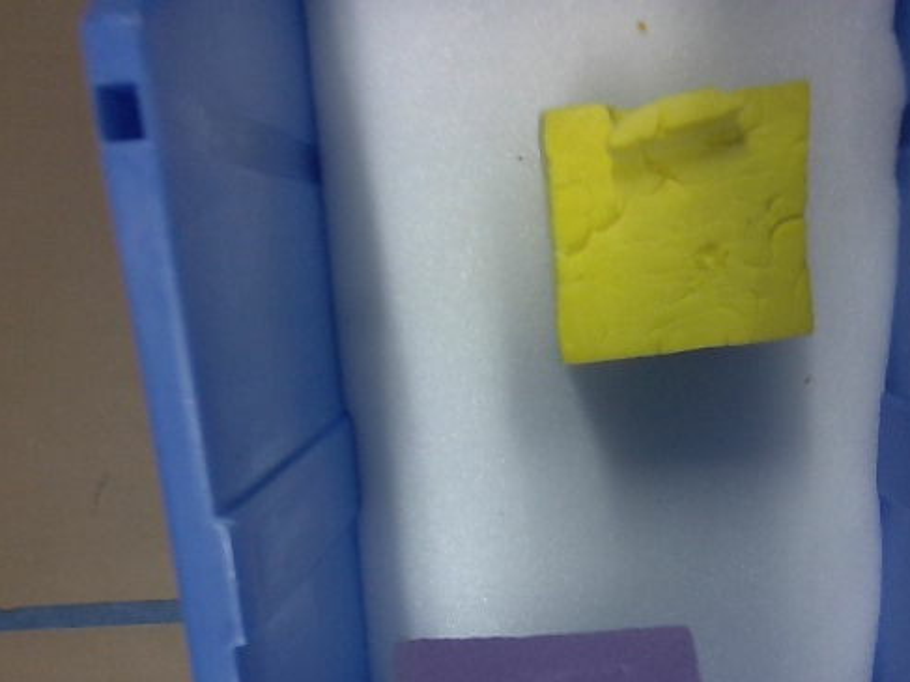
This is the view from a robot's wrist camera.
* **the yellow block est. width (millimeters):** 59
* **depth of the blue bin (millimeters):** 186
